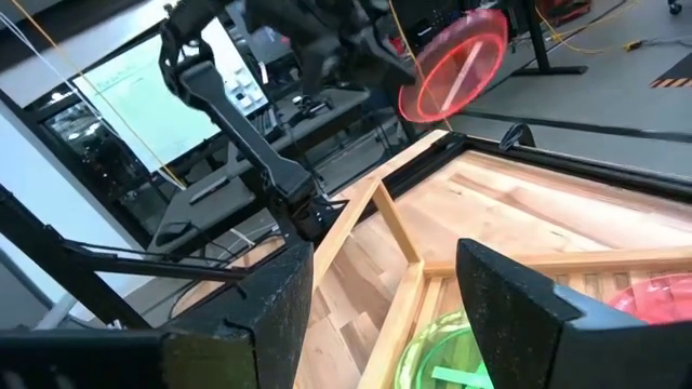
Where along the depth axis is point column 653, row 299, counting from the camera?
319 mm.

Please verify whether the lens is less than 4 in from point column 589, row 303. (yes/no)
Yes.

